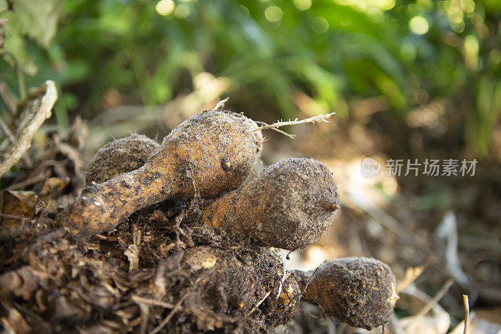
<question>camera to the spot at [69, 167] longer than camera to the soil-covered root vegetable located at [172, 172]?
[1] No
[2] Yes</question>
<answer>2</answer>
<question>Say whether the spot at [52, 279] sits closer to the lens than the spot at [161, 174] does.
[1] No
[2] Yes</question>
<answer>2</answer>
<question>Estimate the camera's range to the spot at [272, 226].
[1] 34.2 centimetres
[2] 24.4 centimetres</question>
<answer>1</answer>
